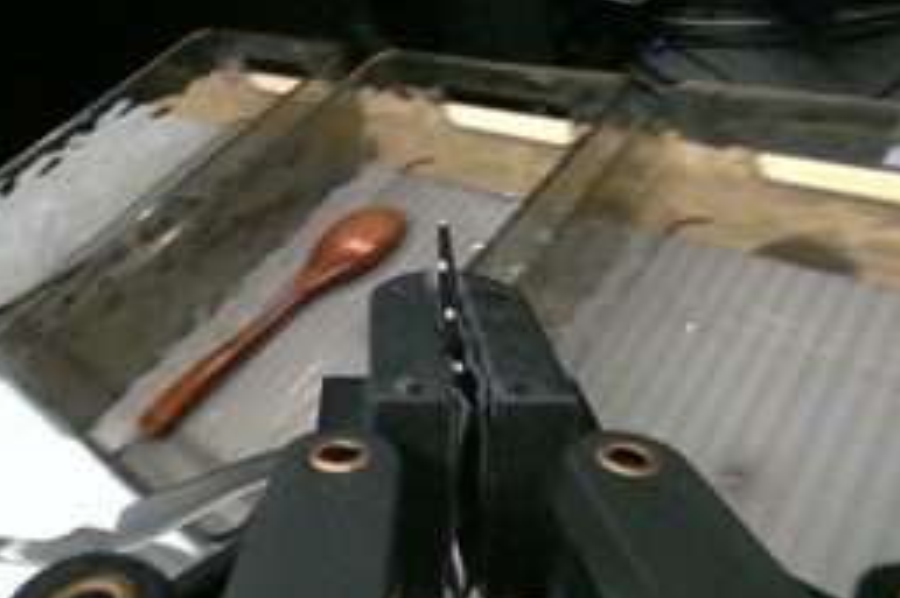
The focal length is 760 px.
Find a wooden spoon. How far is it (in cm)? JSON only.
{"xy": [355, 243], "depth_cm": 41.2}
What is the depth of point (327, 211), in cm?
45.8
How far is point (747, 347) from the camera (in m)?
0.31
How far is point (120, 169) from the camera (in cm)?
52.8
